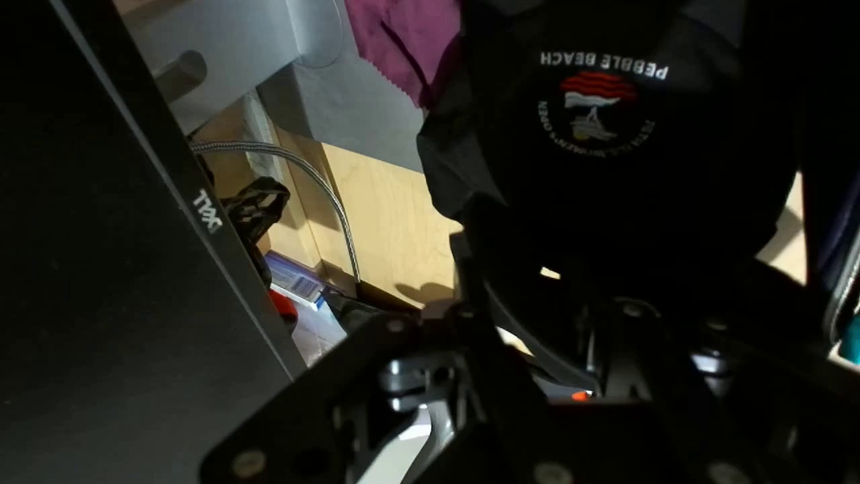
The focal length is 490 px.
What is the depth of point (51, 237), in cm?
17.5
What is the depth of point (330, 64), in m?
0.369
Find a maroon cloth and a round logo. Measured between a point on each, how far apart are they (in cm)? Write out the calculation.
Maroon cloth: at (404, 29), depth: about 30.8 cm
Round logo: at (595, 123), depth: about 22.7 cm
Offset across the image: about 12.1 cm
Depth offset = 30.8 - 22.7 = 8.1 cm
Total distance = sqrt(offset across the image^2 + depth offset^2) = sqrt(12.1^2 + 8.1^2) = 14.6 cm
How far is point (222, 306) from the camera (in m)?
0.266
